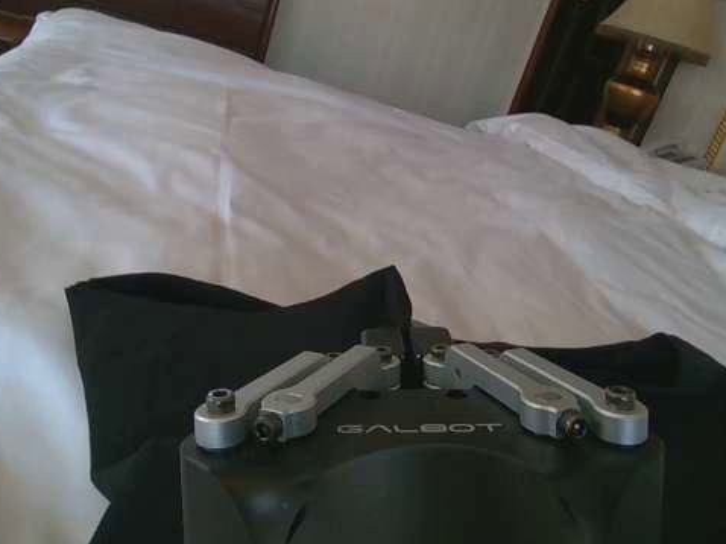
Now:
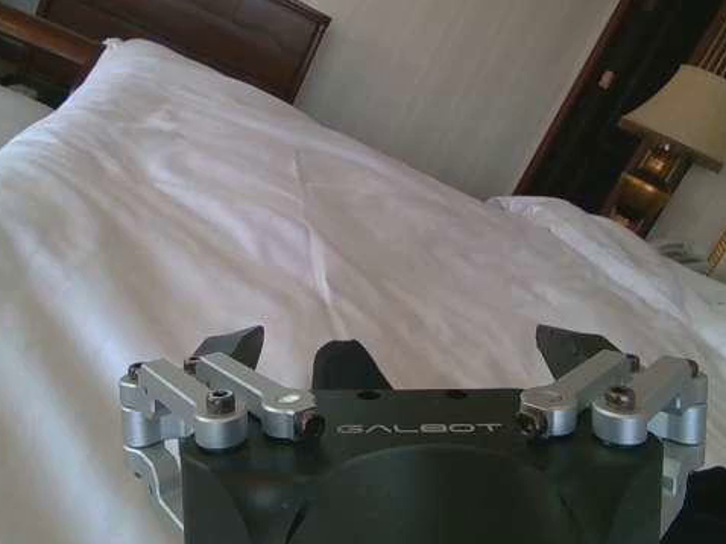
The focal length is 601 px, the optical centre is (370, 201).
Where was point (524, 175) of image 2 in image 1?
[514, 101]
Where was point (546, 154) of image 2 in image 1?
[532, 77]
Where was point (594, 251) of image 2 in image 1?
[574, 158]
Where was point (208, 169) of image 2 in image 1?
[117, 114]
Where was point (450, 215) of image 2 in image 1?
[406, 136]
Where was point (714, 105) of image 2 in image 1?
out of view
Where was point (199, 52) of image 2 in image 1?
[159, 23]
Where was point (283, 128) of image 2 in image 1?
[221, 73]
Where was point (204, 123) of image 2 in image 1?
[124, 74]
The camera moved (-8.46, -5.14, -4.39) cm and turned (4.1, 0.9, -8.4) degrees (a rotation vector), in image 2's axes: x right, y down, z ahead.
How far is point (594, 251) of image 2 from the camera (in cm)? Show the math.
In image 1: (574, 158)
Lens distortion: small
Without the rotation = (574, 158) rotated by (-4.1, -0.9, 8.4) degrees = (564, 230)
Disparity in x = 564 - 594 = -30 px
Pixels from centre = 564 - 370 = 194 px
Depth = (focal length · move right - pixels from centre · move ahead) / disparity = (601 · (-8.46) - 194 · (-4.39)) / (-30) = (-5084.46 - (-851.66)) / (-30) = -4232.8 / (-30) = 141.1 cm
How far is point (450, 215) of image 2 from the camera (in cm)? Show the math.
In image 1: (406, 136)
Lens distortion: small
Without the rotation = (406, 136) rotated by (-4.1, -0.9, 8.4) degrees = (402, 184)
Disparity in x = 402 - 450 = -48 px
Pixels from centre = 402 - 370 = 32 px
Depth = (focal length · move right - pixels from centre · move ahead) / disparity = (601 · (-8.46) - 32 · (-4.39)) / (-48) = (-5084.46 - (-140.48)) / (-48) = -4943.98 / (-48) = 103.0 cm
